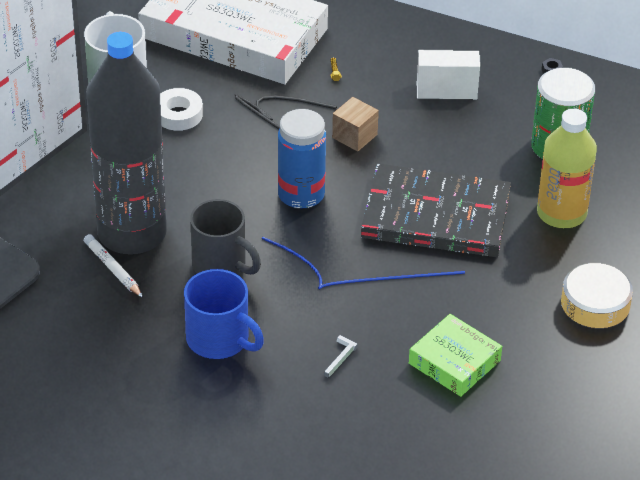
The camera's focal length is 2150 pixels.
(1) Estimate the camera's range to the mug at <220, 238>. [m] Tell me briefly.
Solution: 2.61 m or so.
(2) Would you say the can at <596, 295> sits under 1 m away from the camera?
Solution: No.
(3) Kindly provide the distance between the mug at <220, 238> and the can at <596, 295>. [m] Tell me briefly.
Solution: Looks like 0.46 m.
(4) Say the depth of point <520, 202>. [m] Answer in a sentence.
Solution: The camera is 2.77 m from point <520, 202>.
